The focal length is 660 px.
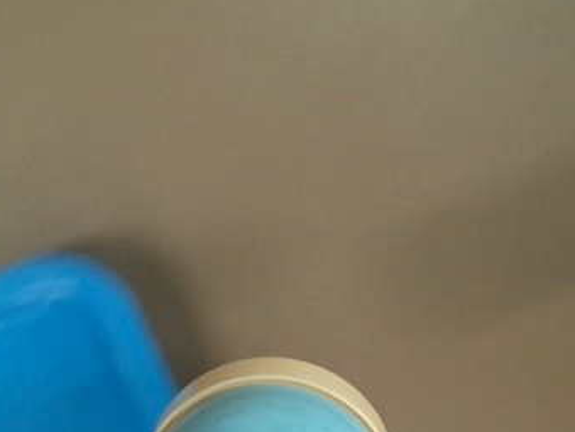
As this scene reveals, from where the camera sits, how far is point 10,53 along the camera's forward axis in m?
0.288

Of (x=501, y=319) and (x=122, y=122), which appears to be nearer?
(x=122, y=122)

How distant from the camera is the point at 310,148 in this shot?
0.302 meters

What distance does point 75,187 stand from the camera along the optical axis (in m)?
0.298

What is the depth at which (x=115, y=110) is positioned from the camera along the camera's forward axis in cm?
29.5

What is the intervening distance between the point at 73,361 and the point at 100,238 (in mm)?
60

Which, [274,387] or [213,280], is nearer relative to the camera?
[274,387]

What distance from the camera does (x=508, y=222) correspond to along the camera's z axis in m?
0.313

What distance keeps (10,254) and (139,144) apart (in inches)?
3.05

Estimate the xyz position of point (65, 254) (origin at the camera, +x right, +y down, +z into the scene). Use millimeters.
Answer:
(-102, 18, 302)

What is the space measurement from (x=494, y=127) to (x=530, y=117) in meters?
0.017

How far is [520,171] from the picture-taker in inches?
12.20

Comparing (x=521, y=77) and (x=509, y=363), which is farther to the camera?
(x=509, y=363)

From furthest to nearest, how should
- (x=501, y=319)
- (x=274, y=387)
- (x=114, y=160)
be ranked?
(x=501, y=319) → (x=114, y=160) → (x=274, y=387)

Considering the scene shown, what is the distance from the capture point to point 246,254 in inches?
12.12

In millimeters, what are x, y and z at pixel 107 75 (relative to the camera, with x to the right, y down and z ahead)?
(-78, -60, 292)

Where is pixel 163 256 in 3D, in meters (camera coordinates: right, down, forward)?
(-0.057, 0.019, 0.305)

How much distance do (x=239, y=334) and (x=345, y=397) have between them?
16.7 centimetres

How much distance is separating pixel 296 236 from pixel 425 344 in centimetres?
8.5

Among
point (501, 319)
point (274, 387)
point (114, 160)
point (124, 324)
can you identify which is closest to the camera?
point (274, 387)

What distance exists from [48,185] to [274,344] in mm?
127

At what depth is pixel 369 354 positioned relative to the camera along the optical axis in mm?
319

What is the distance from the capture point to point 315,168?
0.997ft
